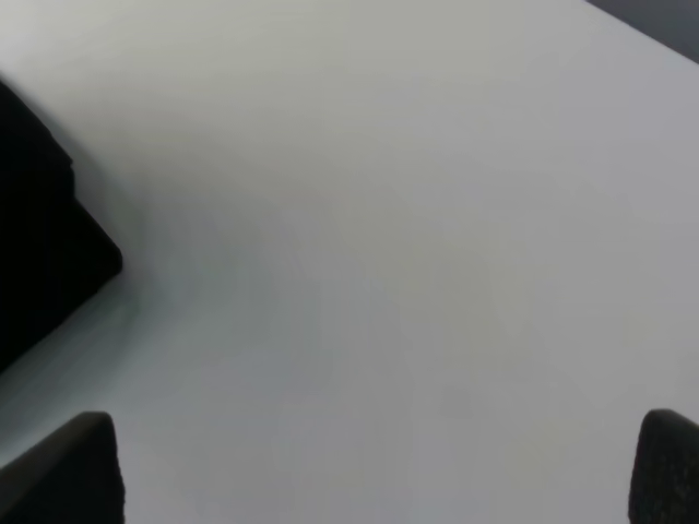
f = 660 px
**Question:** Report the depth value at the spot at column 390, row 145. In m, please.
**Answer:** 0.329 metres

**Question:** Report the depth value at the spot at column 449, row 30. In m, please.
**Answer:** 0.333 metres

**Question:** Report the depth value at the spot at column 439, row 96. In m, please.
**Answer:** 0.330 metres

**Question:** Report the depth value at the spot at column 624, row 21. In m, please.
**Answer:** 0.343 metres

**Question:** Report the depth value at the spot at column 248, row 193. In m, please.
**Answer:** 0.330 metres

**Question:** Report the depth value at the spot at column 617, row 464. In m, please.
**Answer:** 0.314 metres

